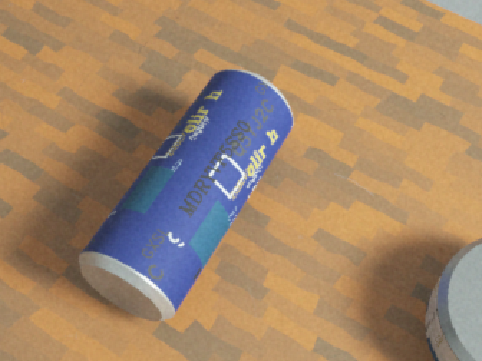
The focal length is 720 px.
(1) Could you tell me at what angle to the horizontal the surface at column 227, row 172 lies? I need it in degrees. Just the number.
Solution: 41
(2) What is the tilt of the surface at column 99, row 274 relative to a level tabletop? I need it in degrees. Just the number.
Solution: 89
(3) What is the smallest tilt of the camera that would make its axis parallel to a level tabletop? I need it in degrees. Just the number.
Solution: 58
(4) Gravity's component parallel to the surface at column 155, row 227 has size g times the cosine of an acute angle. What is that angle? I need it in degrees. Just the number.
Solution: 79
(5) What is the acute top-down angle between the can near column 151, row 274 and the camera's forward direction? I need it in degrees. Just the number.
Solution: 29
